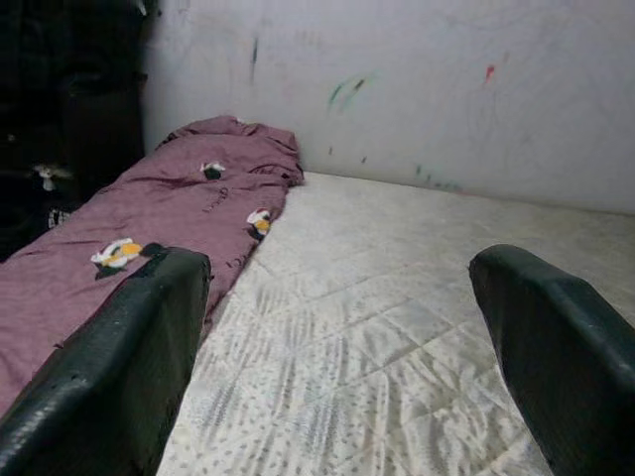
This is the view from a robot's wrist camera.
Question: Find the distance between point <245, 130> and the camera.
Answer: Roughly 131.7 centimeters from the viewpoint.

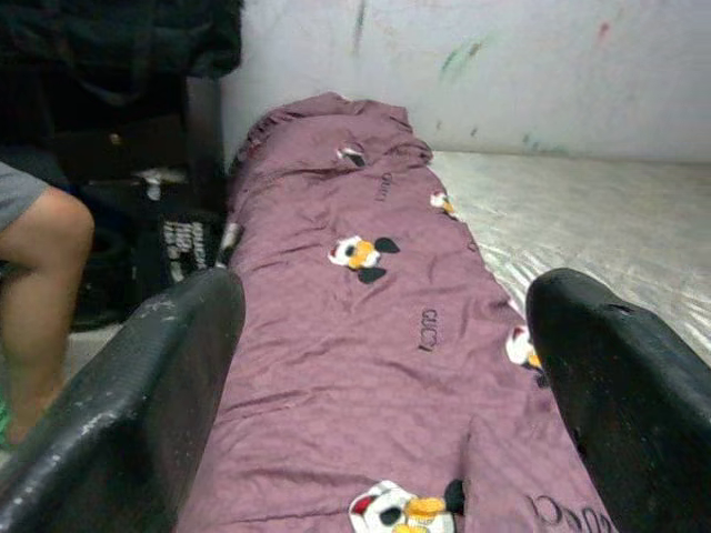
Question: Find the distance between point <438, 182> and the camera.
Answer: Roughly 112.7 centimeters from the viewpoint.

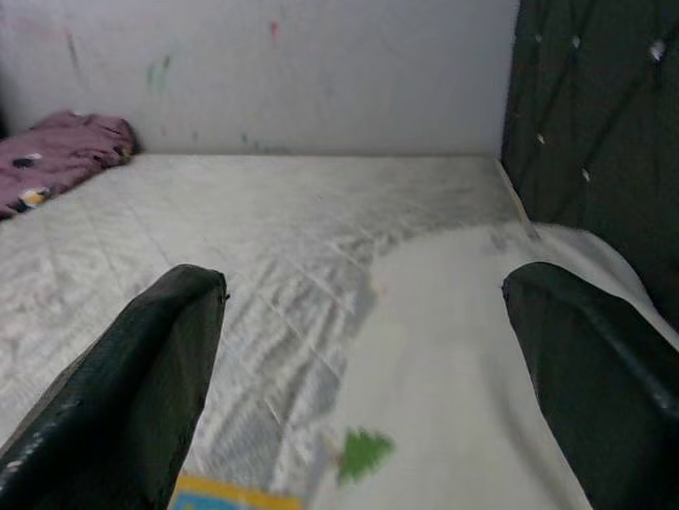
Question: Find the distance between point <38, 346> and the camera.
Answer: Roughly 63.5 centimeters from the viewpoint.

